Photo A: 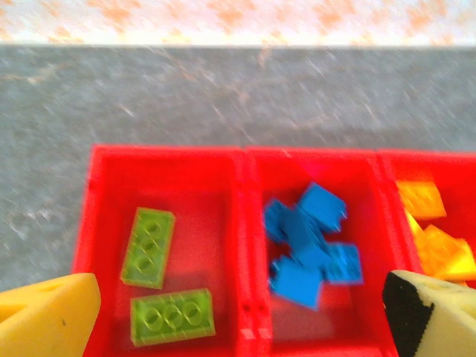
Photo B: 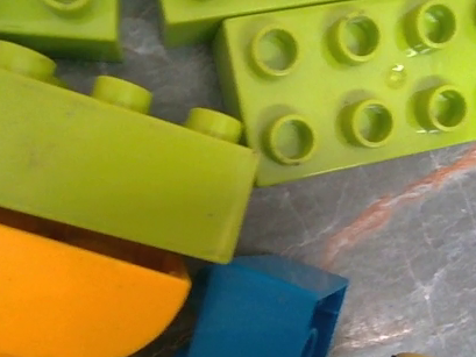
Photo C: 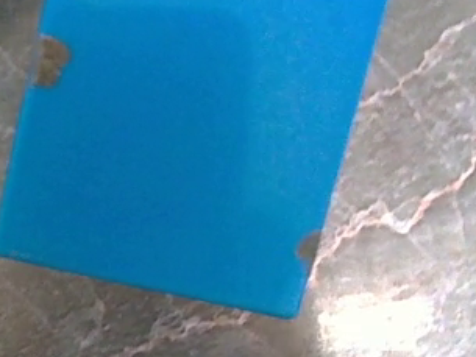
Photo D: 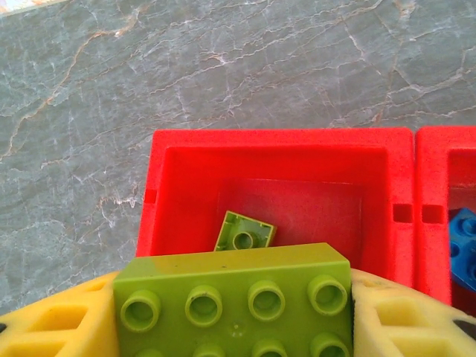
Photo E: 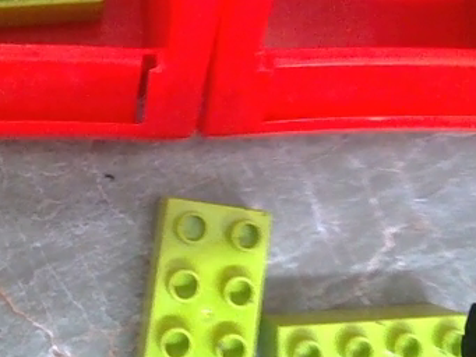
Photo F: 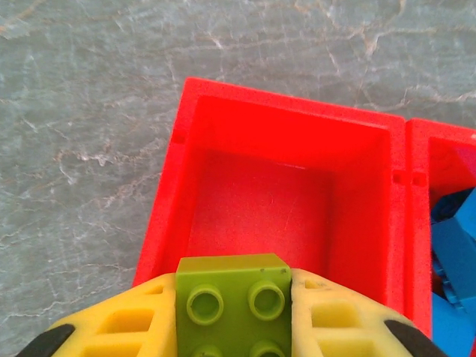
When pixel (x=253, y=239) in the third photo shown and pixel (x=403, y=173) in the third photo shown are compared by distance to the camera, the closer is pixel (x=253, y=239) in the third photo shown.
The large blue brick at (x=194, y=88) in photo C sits 5.9 cm from the camera.
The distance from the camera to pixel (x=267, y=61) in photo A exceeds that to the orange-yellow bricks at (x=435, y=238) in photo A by 11.5 cm.
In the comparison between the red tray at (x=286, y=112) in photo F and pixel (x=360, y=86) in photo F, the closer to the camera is the red tray at (x=286, y=112) in photo F.
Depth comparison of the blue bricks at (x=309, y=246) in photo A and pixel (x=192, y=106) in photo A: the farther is pixel (x=192, y=106) in photo A.
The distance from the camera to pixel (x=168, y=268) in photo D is 8.2 cm.
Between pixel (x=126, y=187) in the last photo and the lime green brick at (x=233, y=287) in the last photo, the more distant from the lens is pixel (x=126, y=187) in the last photo.
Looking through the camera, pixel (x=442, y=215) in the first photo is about 30.4 cm away.
